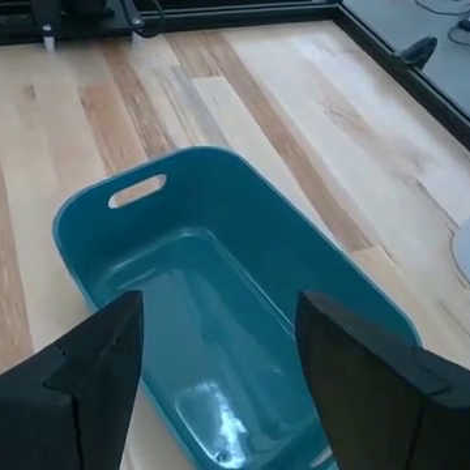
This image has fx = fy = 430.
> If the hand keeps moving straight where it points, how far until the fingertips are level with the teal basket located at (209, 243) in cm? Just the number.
23.2
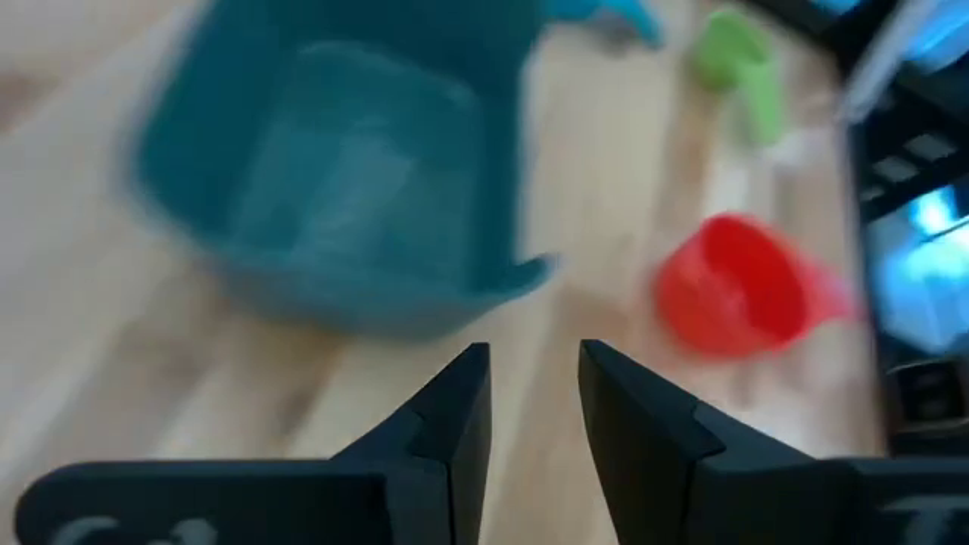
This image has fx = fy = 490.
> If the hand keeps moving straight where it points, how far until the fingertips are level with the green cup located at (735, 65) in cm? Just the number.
37.5
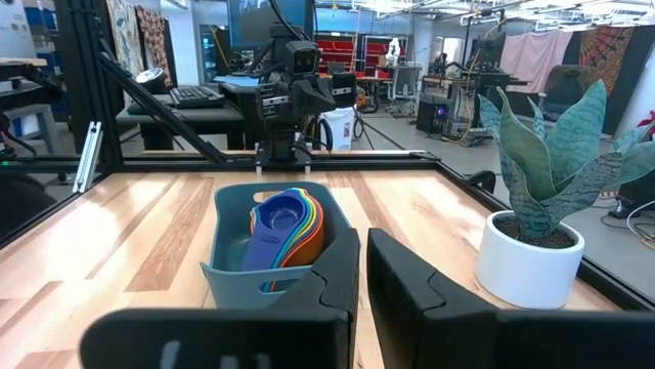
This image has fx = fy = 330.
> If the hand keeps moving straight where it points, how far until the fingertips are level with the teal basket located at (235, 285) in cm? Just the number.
11.6
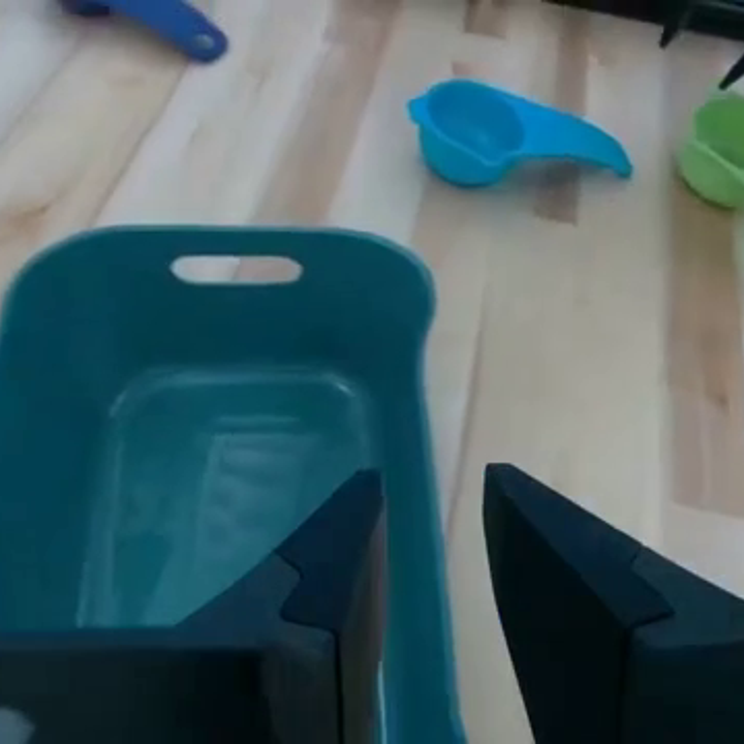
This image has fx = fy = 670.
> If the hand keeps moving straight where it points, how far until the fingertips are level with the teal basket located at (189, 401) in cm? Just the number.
17.5
